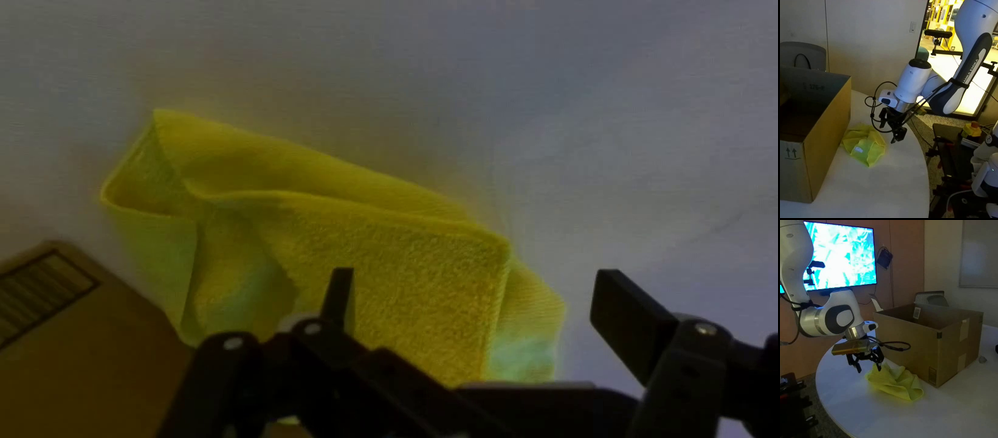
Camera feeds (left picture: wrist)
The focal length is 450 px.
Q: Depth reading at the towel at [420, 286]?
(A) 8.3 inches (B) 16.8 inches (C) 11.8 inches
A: (A) 8.3 inches
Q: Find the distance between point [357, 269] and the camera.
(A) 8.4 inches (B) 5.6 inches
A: (A) 8.4 inches
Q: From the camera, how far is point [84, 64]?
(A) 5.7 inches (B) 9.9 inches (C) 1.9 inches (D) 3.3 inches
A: (B) 9.9 inches
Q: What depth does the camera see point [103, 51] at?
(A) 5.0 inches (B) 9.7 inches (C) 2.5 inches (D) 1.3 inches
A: (B) 9.7 inches
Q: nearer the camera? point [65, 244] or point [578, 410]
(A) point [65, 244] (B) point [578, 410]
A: (B) point [578, 410]
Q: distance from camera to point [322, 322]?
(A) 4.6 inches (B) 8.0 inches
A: (A) 4.6 inches
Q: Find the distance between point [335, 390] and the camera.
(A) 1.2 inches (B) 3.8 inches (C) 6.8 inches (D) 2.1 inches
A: (B) 3.8 inches
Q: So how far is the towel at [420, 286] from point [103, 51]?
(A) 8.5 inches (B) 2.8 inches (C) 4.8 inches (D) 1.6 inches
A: (A) 8.5 inches
